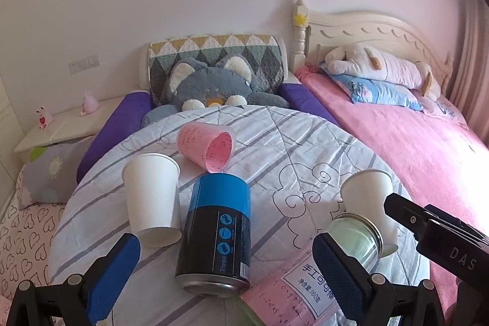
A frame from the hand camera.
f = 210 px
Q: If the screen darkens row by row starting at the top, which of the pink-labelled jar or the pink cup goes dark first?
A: the pink cup
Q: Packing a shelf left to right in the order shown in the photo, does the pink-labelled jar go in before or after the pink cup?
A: after
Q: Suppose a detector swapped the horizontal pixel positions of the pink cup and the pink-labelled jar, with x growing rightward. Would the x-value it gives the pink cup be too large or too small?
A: too large
